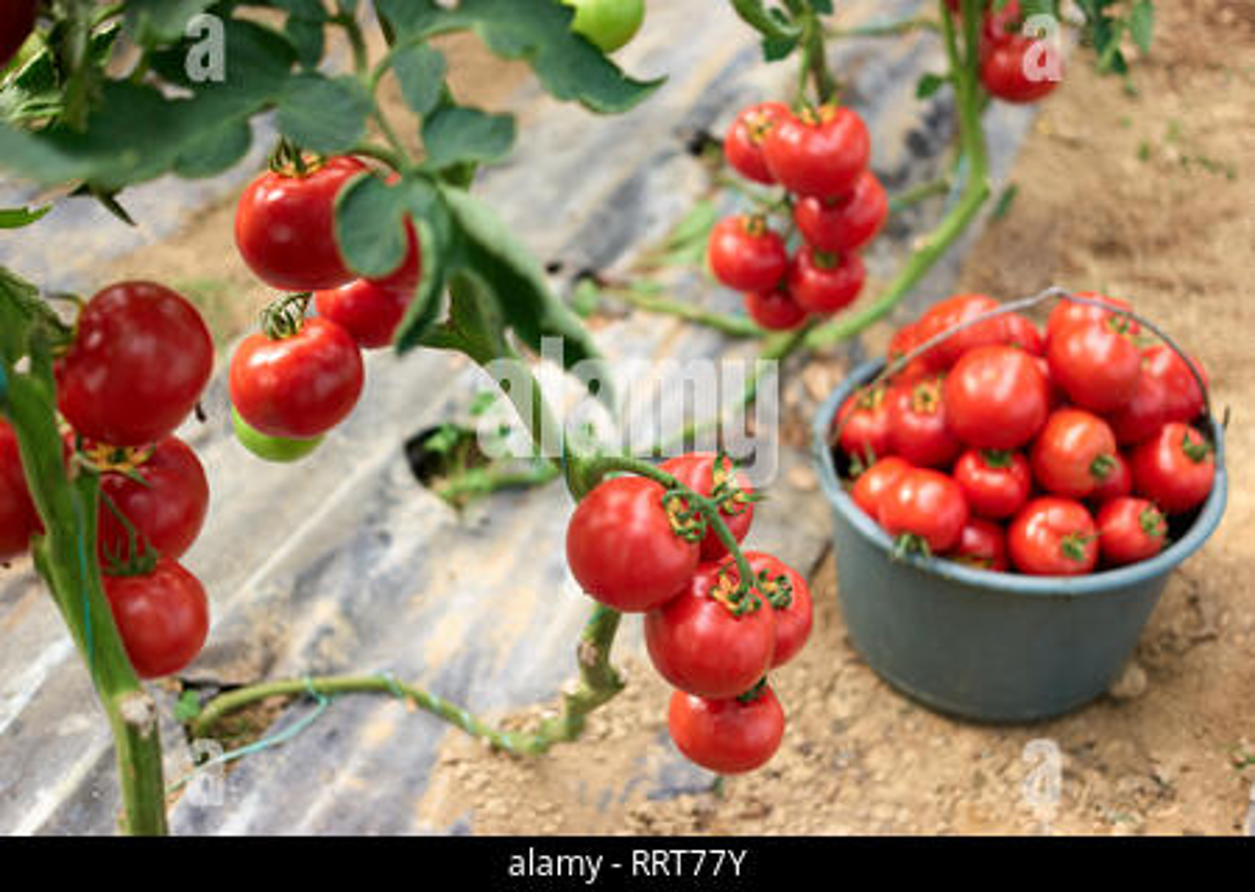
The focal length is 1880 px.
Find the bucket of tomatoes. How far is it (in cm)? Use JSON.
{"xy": [1016, 500], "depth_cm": 138.6}
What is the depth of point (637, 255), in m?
1.913
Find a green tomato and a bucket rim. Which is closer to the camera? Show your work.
Green tomato: at (271, 444), depth ≈ 108.2 cm
Bucket rim: at (1008, 578), depth ≈ 136.2 cm
Comparison: 108.2 < 136.2
Closer to the camera: green tomato
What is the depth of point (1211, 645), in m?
1.561
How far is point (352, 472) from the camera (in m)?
1.588
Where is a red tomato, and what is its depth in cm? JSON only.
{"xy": [135, 366], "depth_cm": 84.7}
